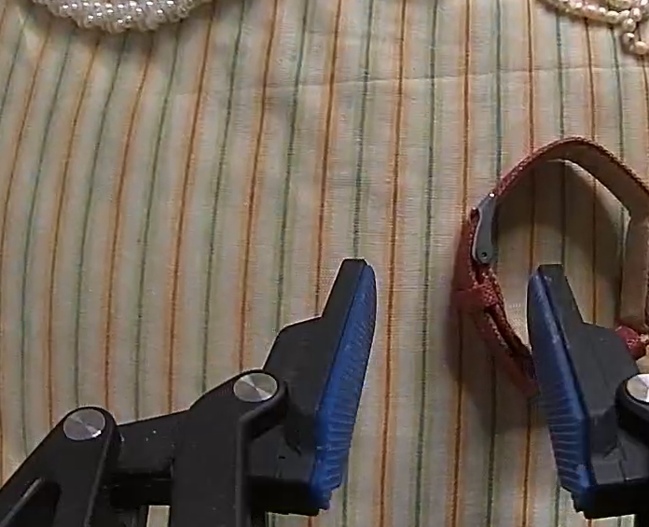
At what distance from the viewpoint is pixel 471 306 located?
0.131m

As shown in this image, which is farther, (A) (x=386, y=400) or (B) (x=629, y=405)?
(A) (x=386, y=400)

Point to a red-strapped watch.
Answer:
(573,254)

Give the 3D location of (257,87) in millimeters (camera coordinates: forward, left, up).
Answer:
(149, 19, 46)

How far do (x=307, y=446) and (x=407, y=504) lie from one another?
0.258 ft

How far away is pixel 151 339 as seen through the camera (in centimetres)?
14.6

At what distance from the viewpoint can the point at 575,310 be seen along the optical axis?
9.5cm

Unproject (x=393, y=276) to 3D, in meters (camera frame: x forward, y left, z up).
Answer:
(0.145, -0.017, -0.003)

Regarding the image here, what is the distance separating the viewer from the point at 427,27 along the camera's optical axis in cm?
14.7

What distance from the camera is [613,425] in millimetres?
71

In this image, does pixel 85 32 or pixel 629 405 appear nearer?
pixel 629 405

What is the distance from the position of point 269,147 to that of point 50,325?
79mm

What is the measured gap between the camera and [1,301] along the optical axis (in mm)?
148

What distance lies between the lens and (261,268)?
5.75 inches

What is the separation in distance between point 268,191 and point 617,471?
0.352ft

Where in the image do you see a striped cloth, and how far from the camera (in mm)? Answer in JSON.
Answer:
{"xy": [73, 152], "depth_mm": 149}

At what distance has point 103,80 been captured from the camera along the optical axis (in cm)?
15.0

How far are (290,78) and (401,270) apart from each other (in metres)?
0.058

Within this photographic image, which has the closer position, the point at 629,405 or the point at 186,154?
the point at 629,405
